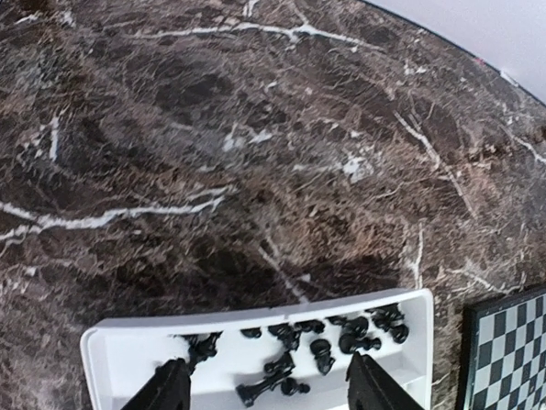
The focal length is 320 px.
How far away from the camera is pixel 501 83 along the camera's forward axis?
433 millimetres

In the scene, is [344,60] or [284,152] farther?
[344,60]

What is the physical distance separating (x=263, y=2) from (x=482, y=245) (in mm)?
386

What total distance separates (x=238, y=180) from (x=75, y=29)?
22.1cm

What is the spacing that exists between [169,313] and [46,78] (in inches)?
9.09

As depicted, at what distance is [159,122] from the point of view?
240 mm

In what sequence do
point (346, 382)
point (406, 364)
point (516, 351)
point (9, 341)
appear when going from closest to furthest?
point (346, 382) → point (9, 341) → point (406, 364) → point (516, 351)

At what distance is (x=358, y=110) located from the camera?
0.305 metres

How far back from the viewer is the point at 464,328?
0.297 meters

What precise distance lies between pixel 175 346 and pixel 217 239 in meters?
0.087

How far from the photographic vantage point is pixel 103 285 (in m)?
0.205

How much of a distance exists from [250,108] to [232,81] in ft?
0.103

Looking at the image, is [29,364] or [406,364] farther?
[406,364]

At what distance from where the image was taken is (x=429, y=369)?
0.230m

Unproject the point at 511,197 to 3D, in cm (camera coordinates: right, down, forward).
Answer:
(35.4, -1.1, 37.4)

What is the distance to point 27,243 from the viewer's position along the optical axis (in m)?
0.190

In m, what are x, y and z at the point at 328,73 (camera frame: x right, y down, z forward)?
(0.058, -0.135, 0.302)

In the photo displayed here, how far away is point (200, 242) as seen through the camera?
0.234 m

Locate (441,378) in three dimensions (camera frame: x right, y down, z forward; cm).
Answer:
(19.0, 19.2, 28.0)

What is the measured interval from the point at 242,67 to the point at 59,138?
0.175 meters

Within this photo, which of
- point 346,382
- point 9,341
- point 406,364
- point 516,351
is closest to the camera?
point 346,382

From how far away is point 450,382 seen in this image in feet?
0.931

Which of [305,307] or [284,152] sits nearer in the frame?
[305,307]
